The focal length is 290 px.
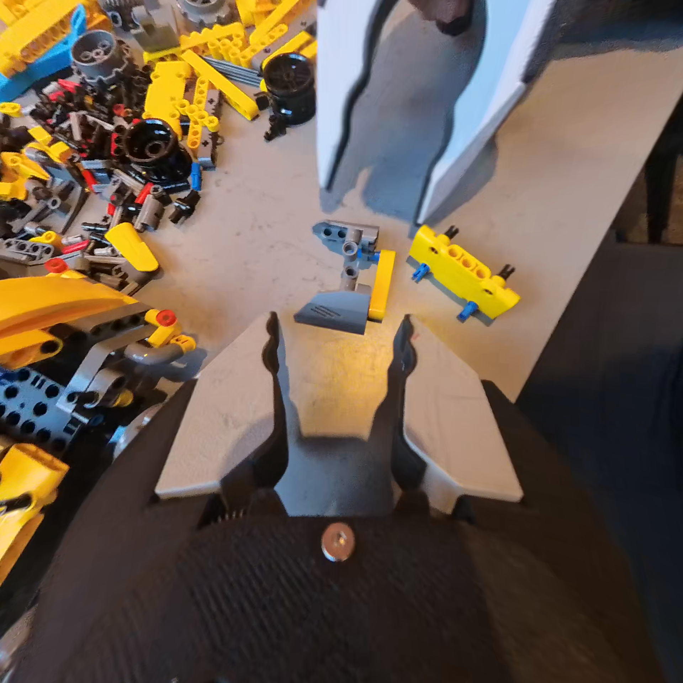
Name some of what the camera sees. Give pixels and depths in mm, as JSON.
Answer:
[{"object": "small grey-and-yellow assembly", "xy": [332, 312], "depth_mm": 142}, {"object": "yellow beam", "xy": [464, 271], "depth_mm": 136}, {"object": "large yellow built model", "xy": [55, 306], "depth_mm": 105}]

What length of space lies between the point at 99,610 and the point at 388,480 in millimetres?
114

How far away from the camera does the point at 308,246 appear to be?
167 millimetres

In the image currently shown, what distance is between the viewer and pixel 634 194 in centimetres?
88.4

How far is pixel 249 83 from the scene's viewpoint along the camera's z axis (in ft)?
0.631

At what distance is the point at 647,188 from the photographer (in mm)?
745

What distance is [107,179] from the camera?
177 mm

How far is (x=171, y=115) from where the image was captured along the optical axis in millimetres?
182

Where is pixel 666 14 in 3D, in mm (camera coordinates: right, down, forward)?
(215, -217, 190)

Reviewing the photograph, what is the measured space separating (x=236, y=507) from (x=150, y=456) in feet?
0.078

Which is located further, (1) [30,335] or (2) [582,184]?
(2) [582,184]

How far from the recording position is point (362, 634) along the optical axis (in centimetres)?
4.0

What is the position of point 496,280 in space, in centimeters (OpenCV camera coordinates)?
(7.1, -2.8, 13.2)

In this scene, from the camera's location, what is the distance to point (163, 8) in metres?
0.194

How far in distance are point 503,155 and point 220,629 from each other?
0.233 metres

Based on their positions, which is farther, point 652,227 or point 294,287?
point 652,227

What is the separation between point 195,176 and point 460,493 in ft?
0.683

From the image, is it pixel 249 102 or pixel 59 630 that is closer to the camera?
pixel 59 630
